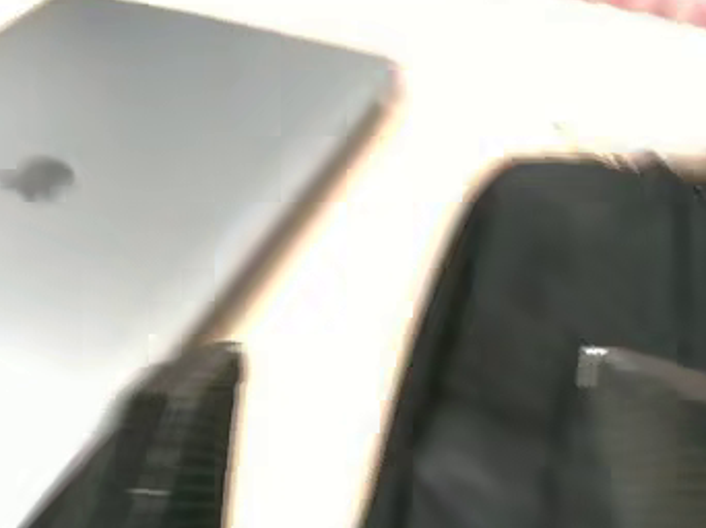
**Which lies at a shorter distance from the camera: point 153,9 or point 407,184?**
Point 407,184 is closer.

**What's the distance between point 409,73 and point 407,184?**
Around 95 mm.

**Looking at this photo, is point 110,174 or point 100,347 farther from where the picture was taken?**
point 110,174

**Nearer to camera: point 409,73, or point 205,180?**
Point 205,180 is closest.

